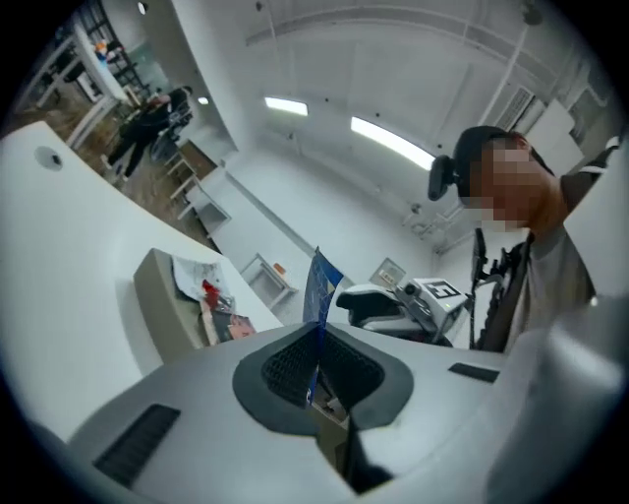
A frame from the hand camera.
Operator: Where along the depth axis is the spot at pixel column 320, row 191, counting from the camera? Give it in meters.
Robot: It's about 3.04 m away.
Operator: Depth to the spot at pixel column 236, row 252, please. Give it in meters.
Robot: Estimated at 2.81 m.
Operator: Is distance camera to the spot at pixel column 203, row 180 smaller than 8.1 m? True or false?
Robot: True.
